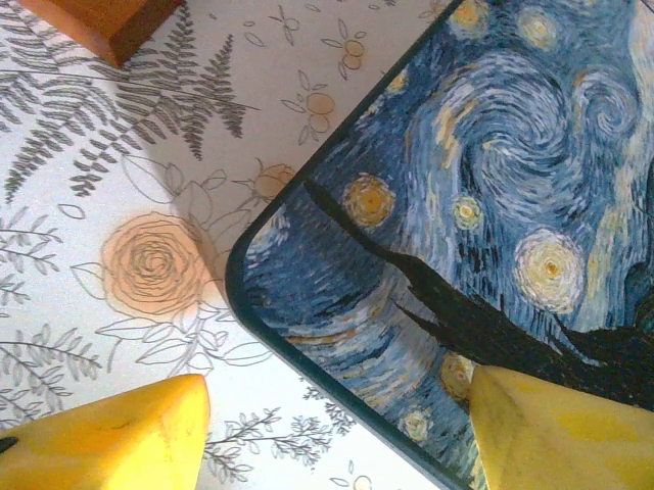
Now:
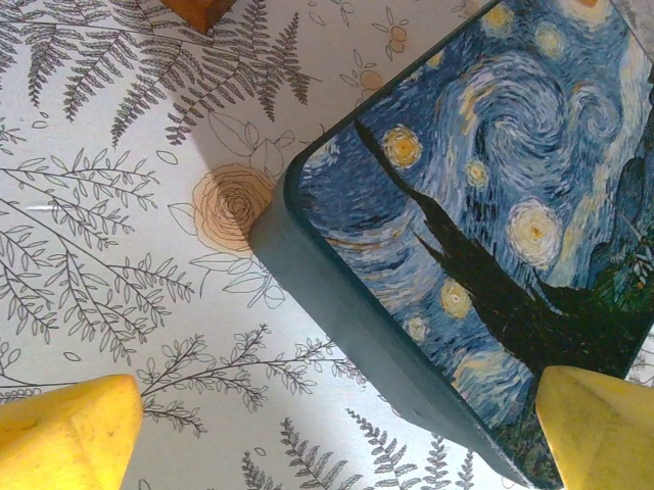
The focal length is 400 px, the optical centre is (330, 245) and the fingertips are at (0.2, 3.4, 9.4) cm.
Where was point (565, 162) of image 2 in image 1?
[576, 174]
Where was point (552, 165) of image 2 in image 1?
[561, 181]
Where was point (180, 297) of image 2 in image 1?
[83, 374]
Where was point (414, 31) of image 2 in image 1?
[373, 43]
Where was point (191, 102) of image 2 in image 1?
[102, 146]
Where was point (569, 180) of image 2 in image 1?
[584, 194]
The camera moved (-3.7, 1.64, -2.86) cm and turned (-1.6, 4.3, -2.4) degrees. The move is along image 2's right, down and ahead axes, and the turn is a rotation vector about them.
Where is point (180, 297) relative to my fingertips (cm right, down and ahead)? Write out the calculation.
In image 1: (83, 374)
Lens distortion: small
Corrected for the turn = (83, 374) rotated by (1.6, -4.3, 2.4) degrees = (36, 357)
Parallax in x = 36 − 180 = -144 px
Pixels from centre = 36 − 330 = -294 px
Depth = (focal length × move right − pixels from centre × move ahead) ÷ parallax = (400 × (-3.7) − (-294) × (-2.86)) ÷ (-144) = (-1480 − 840.84) ÷ (-144) = -2320.84 ÷ (-144) = 16.1 cm
Right of the camera = (x − centre x) × depth ÷ focal length = (180 − 330) × 16.1 ÷ 400 = -6.0 cm
Down from the camera = (y − centre y) × depth ÷ focal length = (297 − 245) × 16.1 ÷ 400 = 2.1 cm
From the fingertips = (right, down, depth) − fingertips = (-6.0, 2.1, 16.1) − (0.2, 3.4, 9.4) = (-6.2, -1.3, 6.7) cm
Between the fingers? no
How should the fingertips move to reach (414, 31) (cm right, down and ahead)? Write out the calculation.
In image 1: (373, 43)
Lens distortion: small
Corrected for the turn = (373, 43) rotated by (1.6, -4.3, 2.4) degrees = (352, 31)
Parallax in x = 352 − 414 = -62 px
Pixels from centre = 352 − 330 = 22 px
Depth = (focal length × move right − pixels from centre × move ahead) ÷ parallax = (400 × (-3.7) − 22 × (-2.86)) ÷ (-62) = (-1480 − (-62.92)) ÷ (-62) = -1417.08 ÷ (-62) = 22.9 cm
Right of the camera ≈ 4.9 cm
Down from the camera ≈ -12.4 cm
From the fingertips = (right, down, depth) − fingertips = (4.9, -12.4, 22.9) − (0.2, 3.4, 9.4) = (4.7, -15.8, 13.5) cm
Between the fingers? no
